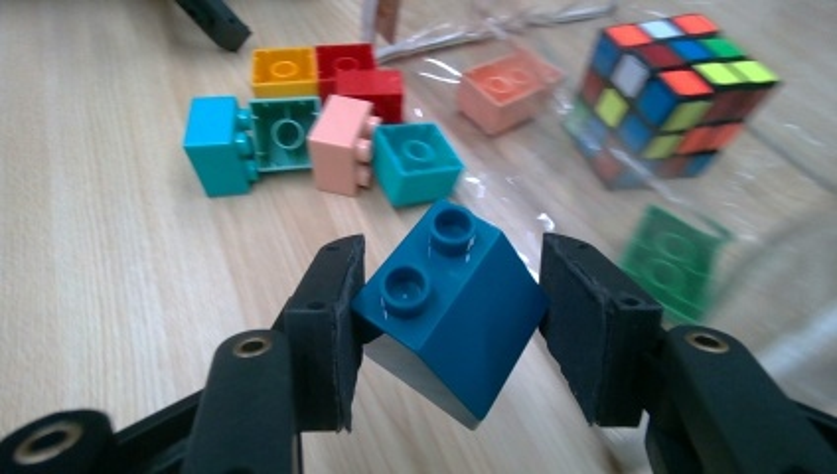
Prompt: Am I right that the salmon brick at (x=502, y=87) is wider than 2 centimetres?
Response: Yes.

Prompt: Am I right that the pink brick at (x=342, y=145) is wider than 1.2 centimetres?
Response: Yes.

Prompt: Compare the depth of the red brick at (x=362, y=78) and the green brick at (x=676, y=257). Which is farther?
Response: red brick

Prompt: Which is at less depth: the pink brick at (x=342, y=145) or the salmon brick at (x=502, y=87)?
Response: pink brick

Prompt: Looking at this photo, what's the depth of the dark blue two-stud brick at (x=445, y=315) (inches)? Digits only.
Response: 3

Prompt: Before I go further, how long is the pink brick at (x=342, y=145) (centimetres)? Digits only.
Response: 4

